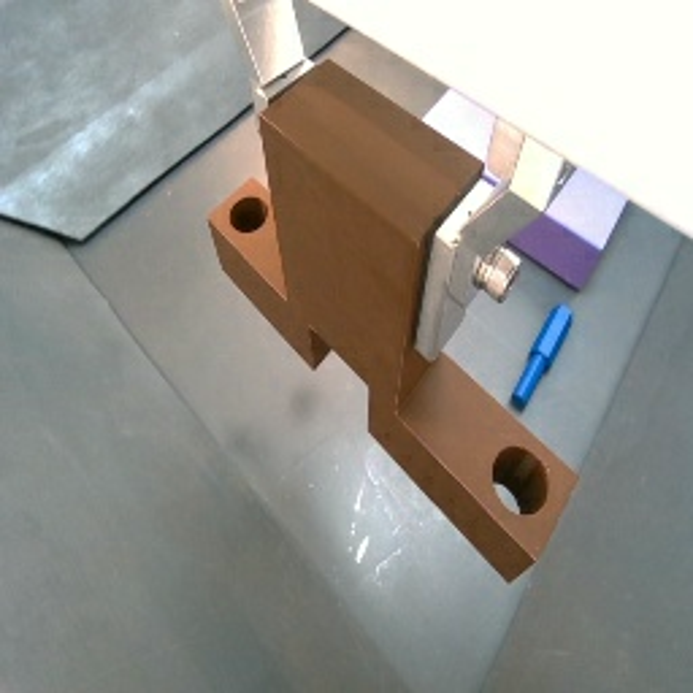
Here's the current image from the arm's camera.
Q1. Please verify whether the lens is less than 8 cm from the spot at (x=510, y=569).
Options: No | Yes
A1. No

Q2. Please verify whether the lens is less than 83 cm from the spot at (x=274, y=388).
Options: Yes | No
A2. Yes

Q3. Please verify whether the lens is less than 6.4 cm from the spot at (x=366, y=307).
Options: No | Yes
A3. No

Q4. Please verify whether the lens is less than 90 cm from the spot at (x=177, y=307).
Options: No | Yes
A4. Yes

